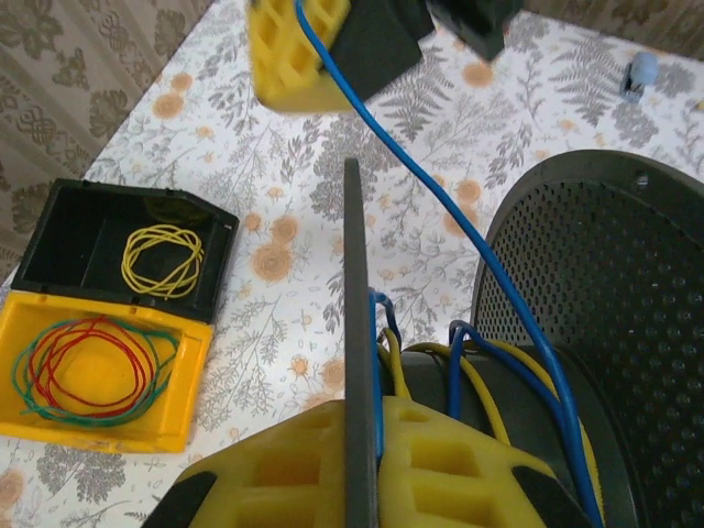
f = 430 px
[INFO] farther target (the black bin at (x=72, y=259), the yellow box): black bin
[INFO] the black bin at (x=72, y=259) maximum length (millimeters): 185
